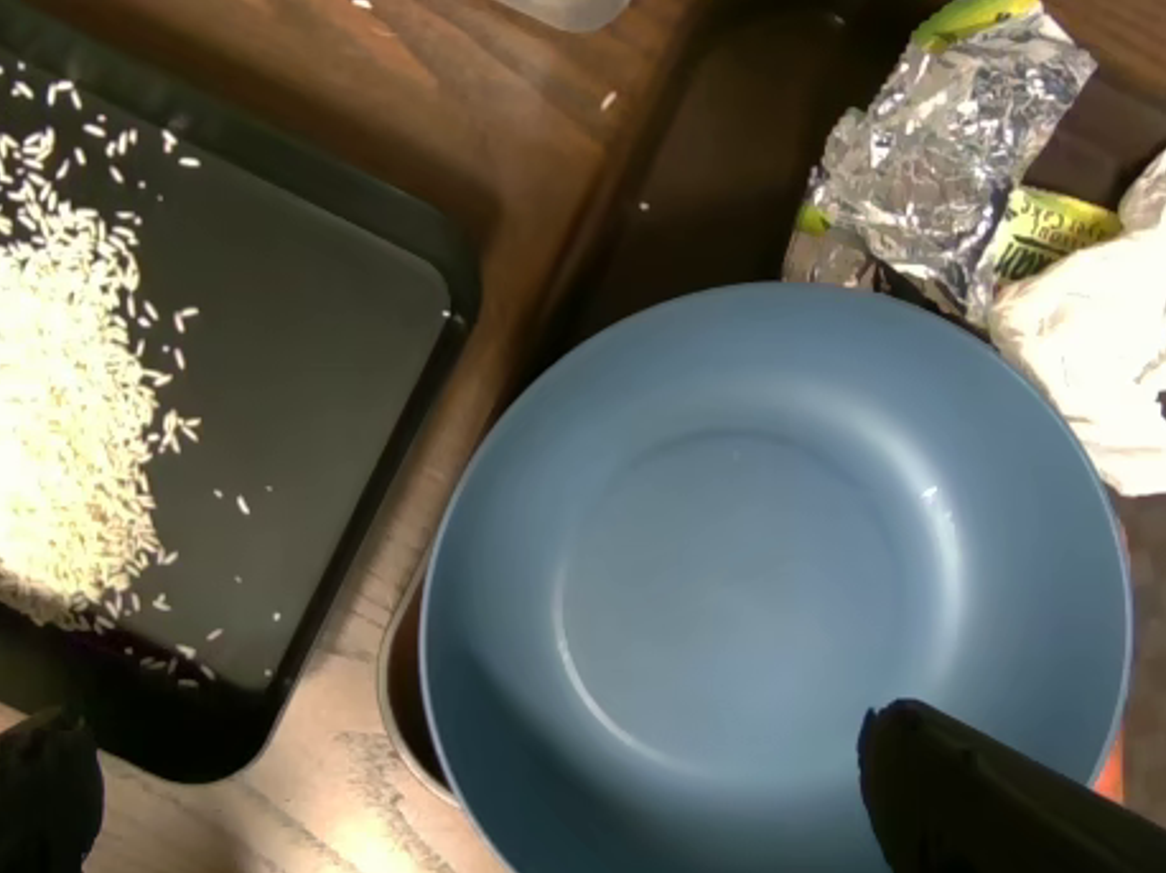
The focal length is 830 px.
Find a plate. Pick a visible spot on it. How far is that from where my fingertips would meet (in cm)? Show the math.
Where the fingertips would meet: pixel (468, 750), depth ≈ 9.5 cm
Plate: pixel (775, 584), depth ≈ 27.8 cm
Ahead = object depth - fingertip depth = 27.8 - 9.5 = 18.3 cm
Right of the fingertips ≈ 10.1 cm
Down from the fingertips ≈ 0.9 cm
Total distance = √(ahead² + right² + down²) = √(18.3² + 10.1² + 0.9²) = 20.9 cm
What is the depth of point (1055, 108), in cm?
22.4
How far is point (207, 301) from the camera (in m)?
0.27
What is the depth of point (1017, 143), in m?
0.24
